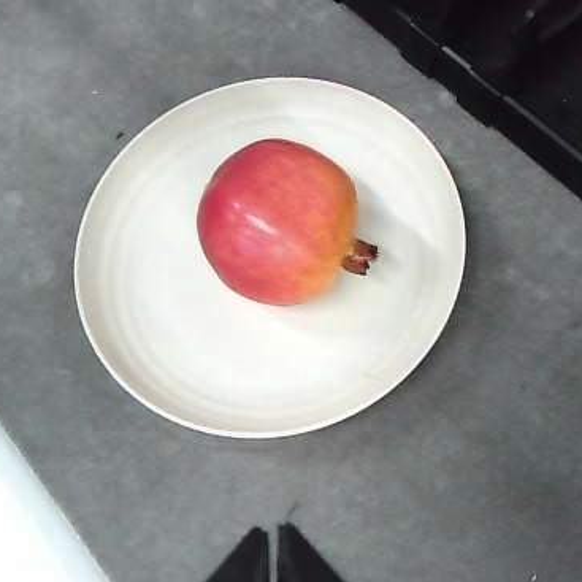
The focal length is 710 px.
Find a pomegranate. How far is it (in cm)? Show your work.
Location: (281, 219)
Edges: (242, 150), (319, 295)
Size in pixels = √((319 - 242)² + (295 - 150)²) = 164 px
Physical size ≈ 7.5 cm
Depth = focal length × physical size / size in pixels = 710 × 7.5 / 164 = 32.5 cm
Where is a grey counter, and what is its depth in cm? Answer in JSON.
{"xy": [543, 525], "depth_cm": 33.3}
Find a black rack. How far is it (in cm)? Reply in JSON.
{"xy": [574, 111], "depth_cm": 38.6}
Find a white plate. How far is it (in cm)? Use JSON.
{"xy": [211, 357], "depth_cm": 37.6}
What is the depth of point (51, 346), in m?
0.395
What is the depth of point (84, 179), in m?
0.425
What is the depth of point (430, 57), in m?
0.402
